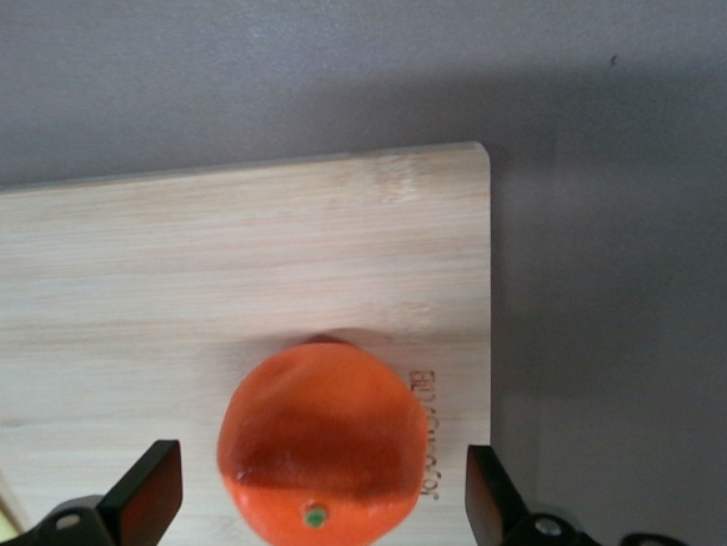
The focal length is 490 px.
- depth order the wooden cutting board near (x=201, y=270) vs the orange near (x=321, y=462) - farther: the wooden cutting board
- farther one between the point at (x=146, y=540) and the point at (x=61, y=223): the point at (x=61, y=223)
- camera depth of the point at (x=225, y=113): 18 centimeters
